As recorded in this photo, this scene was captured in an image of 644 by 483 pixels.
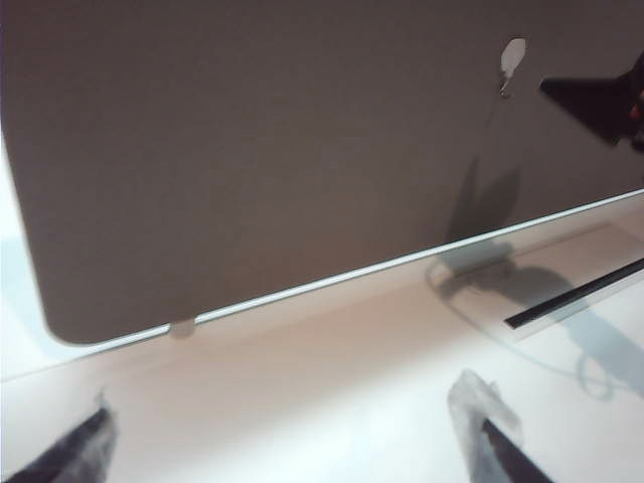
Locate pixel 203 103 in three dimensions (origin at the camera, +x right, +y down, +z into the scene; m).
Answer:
(-0.082, -0.090, 0.295)

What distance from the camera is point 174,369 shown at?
0.385 meters

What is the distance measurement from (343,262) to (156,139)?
0.793 ft

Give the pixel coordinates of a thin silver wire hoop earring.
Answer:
(505, 93)

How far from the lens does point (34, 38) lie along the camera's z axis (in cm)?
22.8

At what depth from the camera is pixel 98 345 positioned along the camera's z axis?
0.390m

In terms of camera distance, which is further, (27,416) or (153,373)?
(153,373)

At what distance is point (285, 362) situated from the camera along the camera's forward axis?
409 millimetres

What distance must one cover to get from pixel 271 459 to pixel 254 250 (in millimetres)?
166

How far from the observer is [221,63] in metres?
0.286

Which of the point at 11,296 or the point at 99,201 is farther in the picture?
the point at 11,296

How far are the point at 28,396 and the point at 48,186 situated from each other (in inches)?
6.85

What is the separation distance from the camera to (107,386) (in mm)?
361

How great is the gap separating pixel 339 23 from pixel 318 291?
0.896 ft

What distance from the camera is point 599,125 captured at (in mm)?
375

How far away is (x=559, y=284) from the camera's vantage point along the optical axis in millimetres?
584

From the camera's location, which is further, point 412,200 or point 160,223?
point 412,200

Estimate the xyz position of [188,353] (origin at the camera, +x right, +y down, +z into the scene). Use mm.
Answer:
(-124, 97, 400)
